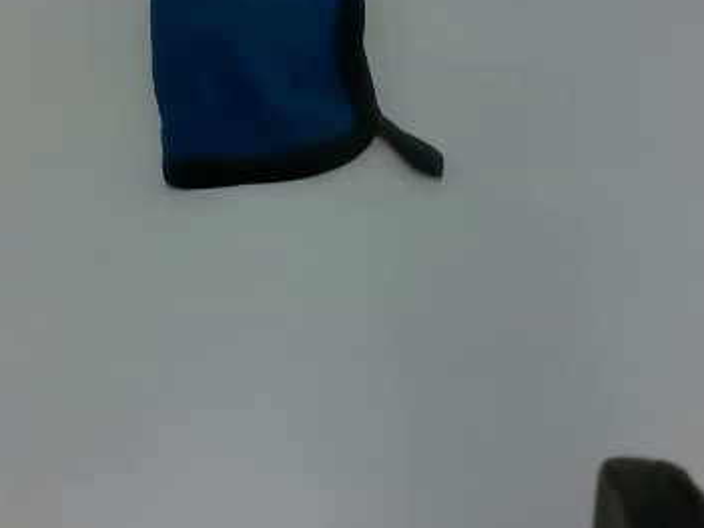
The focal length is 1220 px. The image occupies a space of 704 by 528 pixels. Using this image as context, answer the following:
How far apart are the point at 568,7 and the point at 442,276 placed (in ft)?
0.55

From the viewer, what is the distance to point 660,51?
1.954 feet

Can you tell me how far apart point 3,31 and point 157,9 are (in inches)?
3.17

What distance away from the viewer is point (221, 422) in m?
0.50

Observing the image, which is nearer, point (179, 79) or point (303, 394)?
point (303, 394)

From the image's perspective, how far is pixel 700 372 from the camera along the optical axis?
0.51 metres

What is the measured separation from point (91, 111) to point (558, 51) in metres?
0.23

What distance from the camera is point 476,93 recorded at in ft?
1.92

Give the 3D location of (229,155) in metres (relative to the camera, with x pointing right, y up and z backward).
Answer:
(-0.056, 0.050, -0.559)

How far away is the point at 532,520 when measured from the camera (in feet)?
1.58

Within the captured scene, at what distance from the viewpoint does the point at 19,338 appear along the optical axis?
52.1 centimetres

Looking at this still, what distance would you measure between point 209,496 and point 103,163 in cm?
17.1

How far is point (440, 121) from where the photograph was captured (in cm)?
57.5

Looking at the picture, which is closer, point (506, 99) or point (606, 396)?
point (606, 396)

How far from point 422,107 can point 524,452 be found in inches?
6.89

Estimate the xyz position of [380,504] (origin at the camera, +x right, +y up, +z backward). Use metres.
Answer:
(0.011, -0.094, -0.485)

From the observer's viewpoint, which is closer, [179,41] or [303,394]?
[303,394]

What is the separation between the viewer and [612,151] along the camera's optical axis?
56.7 centimetres

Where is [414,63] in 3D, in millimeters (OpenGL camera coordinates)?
(30, 98, -593)

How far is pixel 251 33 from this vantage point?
589 mm

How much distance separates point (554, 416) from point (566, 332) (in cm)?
3.9
